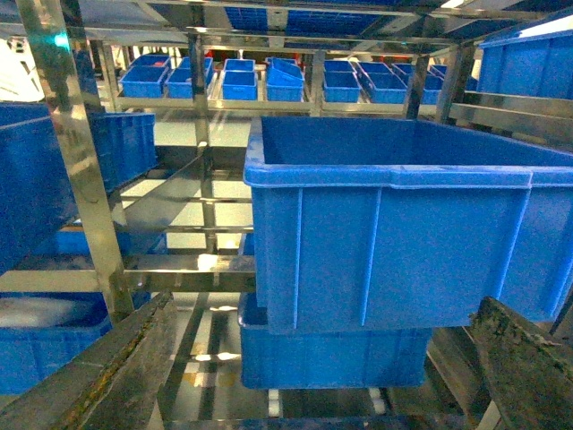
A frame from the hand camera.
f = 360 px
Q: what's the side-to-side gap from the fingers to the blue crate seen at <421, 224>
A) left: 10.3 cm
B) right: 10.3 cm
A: B)
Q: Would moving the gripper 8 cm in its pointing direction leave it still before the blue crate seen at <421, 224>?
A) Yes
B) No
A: A)
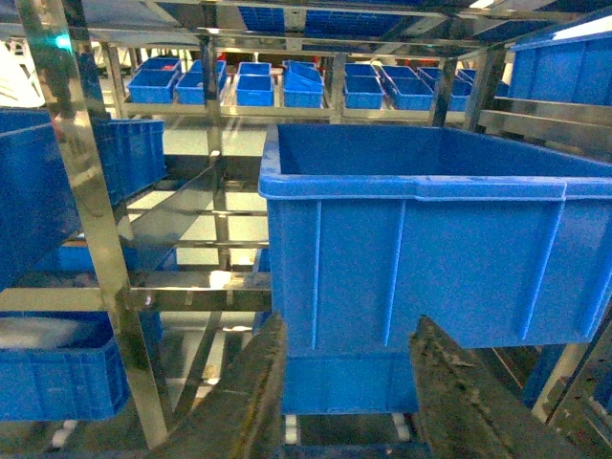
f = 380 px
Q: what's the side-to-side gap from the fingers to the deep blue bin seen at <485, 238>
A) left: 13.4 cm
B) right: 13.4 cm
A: B)
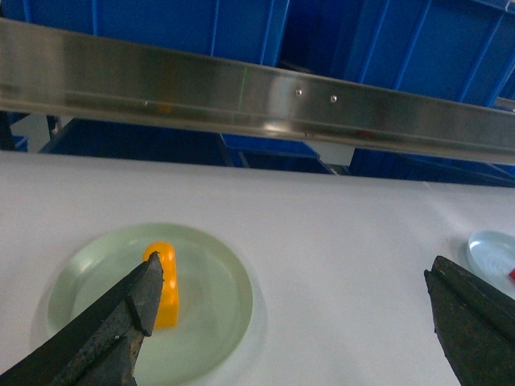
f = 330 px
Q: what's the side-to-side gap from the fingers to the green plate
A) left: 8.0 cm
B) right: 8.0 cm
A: A)
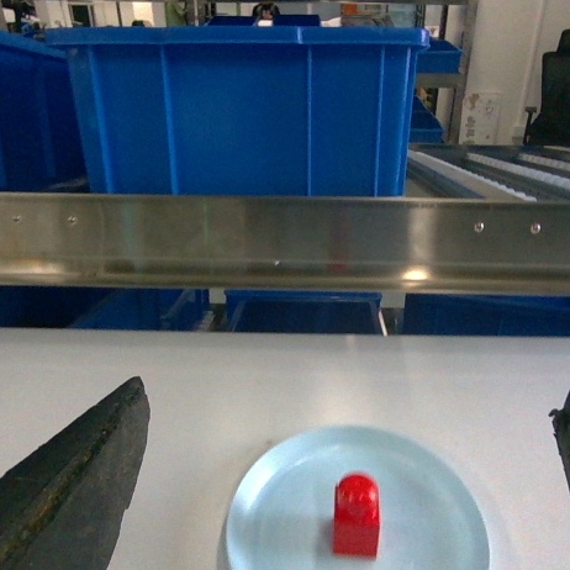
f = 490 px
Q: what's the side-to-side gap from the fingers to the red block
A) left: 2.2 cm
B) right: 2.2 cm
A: B)
